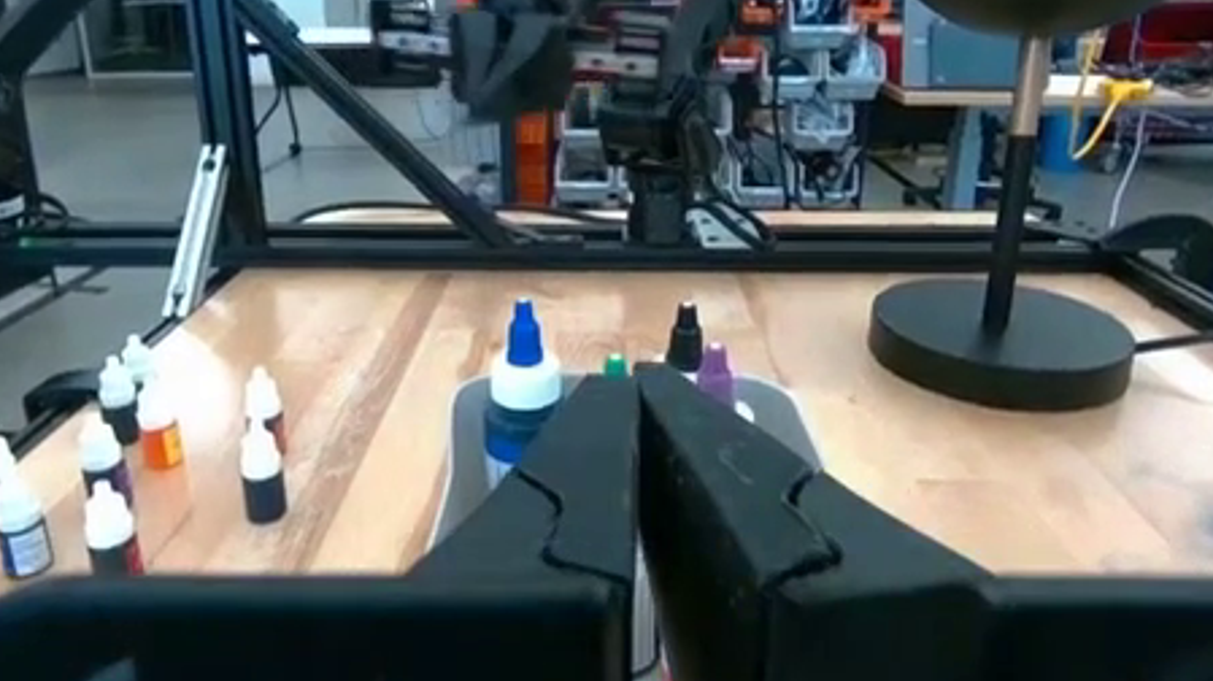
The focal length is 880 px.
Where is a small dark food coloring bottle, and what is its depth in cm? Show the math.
Pixel: (263, 471)
Edge pixels: (257, 425), (267, 521)
Apparent size = √((267 − 257)² + (521 − 425)²) = 97 px
True size ≈ 4.6 cm
Depth = focal length × true size ÷ apparent size = 880 × 4.6 ÷ 97 = 41.7 cm
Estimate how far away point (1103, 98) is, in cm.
207.1
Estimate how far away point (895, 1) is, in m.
2.158
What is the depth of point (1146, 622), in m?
0.035
